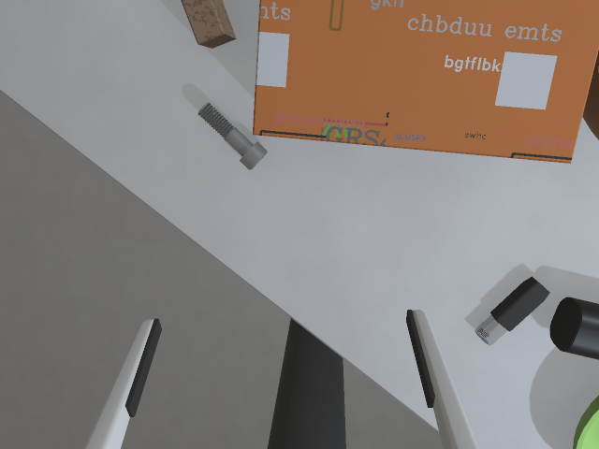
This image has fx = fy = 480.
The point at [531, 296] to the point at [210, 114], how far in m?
Around 0.22 metres.
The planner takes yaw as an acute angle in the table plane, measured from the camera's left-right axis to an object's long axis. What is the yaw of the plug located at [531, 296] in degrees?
Around 51°.
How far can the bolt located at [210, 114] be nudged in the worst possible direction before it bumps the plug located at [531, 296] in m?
Around 0.17 metres.
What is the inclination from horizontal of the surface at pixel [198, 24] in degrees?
Around 0°.
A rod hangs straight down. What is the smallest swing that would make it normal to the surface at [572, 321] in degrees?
Around 90°.
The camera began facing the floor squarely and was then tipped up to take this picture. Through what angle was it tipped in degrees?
Around 17°.
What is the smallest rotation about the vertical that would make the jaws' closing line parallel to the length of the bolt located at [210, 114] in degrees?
Around 46°.
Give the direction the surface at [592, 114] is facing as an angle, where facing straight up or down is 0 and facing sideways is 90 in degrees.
Around 86°.
